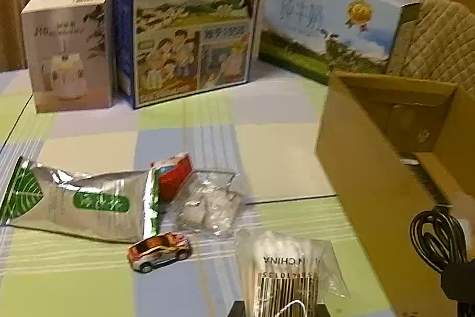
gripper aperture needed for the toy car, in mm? About 31 mm.
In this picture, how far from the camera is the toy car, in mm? About 369 mm.
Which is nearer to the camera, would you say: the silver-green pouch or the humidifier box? The silver-green pouch.
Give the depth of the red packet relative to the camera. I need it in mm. About 424 mm.
